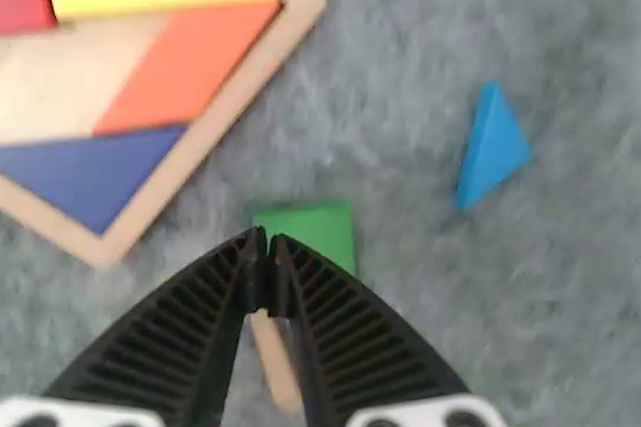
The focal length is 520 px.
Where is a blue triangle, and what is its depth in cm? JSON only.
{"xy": [88, 177], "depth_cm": 17.2}
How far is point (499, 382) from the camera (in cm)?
22.3
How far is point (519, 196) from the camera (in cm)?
20.8
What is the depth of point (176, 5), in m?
0.166
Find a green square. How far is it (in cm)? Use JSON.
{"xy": [321, 226], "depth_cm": 18.8}
